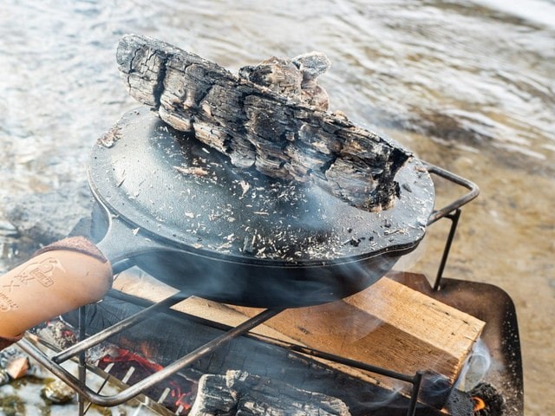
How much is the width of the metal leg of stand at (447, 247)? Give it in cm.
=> About 0.6 cm.
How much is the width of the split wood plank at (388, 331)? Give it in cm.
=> About 8.5 cm.
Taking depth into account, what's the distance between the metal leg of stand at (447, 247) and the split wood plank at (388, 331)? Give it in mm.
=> About 119 mm.
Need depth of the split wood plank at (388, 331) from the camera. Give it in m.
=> About 0.702 m.
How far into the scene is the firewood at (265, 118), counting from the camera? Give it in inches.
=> About 23.2 in.
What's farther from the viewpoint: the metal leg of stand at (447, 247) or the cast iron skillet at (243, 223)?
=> The metal leg of stand.
